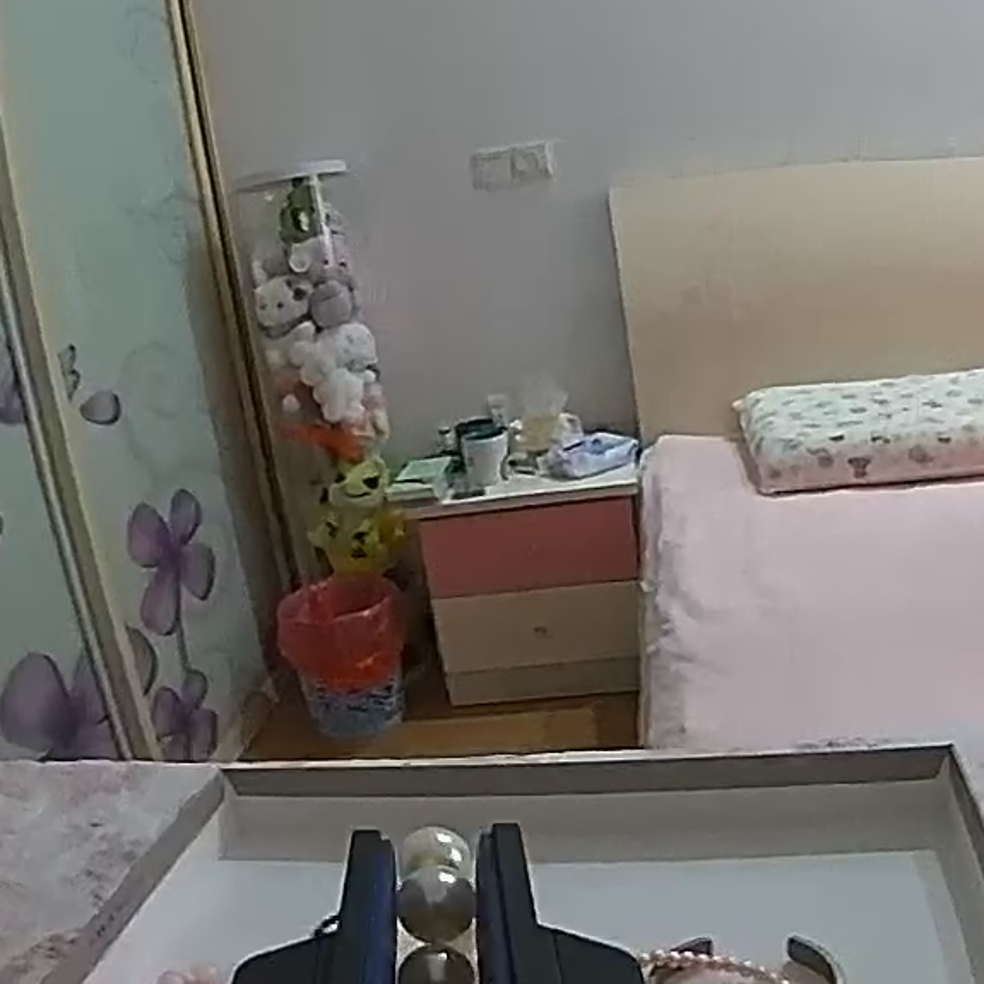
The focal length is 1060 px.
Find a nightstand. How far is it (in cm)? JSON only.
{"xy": [527, 570], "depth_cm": 212.9}
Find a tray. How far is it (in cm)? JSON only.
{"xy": [861, 856], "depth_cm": 38.8}
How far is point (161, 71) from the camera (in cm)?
209.5
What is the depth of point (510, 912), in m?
0.103
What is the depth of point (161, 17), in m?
2.083
